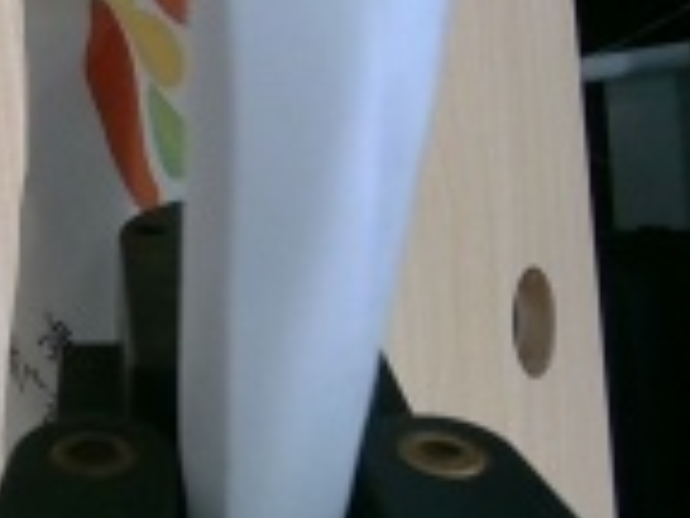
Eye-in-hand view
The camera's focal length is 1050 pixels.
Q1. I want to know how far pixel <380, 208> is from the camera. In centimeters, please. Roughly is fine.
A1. The camera is 6 centimeters from pixel <380, 208>.

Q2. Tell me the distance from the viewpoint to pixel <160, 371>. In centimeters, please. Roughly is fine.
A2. About 9 centimeters from the camera.

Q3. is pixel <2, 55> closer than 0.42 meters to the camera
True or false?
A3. True.

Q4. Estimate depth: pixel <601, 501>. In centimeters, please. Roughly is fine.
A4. Roughly 56 centimeters from the viewpoint.

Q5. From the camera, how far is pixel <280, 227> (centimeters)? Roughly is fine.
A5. The depth is 6 centimeters.

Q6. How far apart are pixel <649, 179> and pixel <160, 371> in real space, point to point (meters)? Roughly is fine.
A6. 1.65 meters

